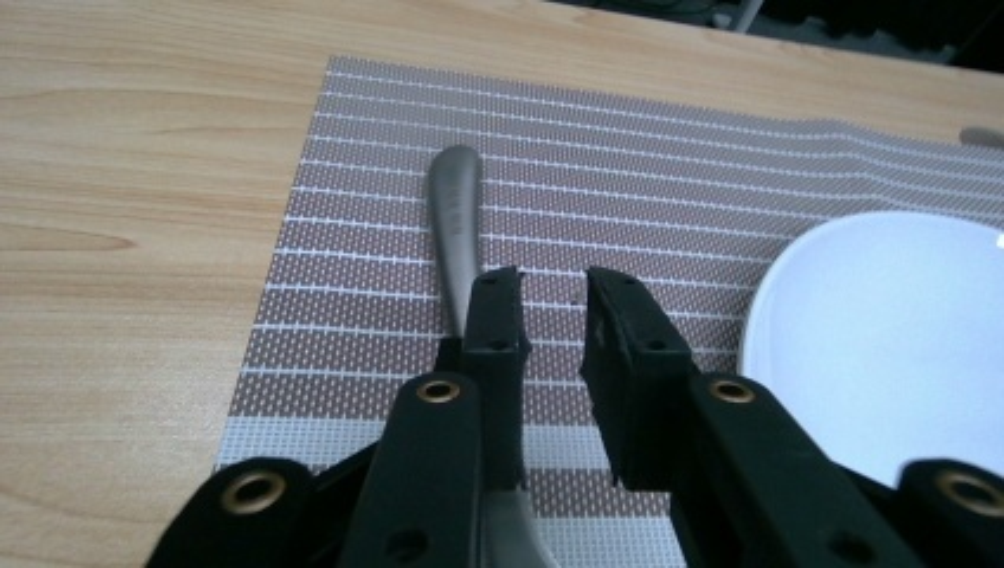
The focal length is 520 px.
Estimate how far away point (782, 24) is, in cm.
182.5
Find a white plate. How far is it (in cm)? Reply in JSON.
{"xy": [872, 349], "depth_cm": 16.3}
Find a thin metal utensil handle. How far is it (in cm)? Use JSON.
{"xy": [455, 171], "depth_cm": 17.3}
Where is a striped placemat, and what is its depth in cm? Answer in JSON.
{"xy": [664, 192], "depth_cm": 19.7}
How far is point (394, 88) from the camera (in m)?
0.204
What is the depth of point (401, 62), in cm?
21.5
